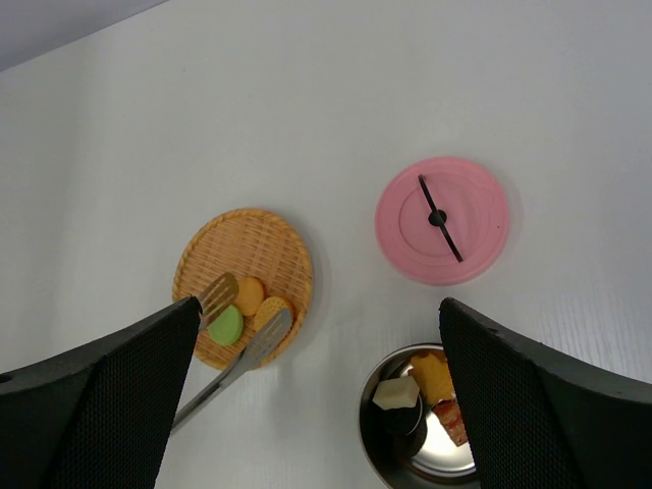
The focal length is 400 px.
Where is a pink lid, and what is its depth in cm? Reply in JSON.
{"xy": [465, 191], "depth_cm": 37.4}
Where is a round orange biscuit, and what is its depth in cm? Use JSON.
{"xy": [250, 297], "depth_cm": 43.2}
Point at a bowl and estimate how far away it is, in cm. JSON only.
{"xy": [442, 464], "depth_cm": 33.5}
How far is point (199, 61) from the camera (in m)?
0.568
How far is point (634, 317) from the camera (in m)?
0.312
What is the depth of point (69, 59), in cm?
69.9
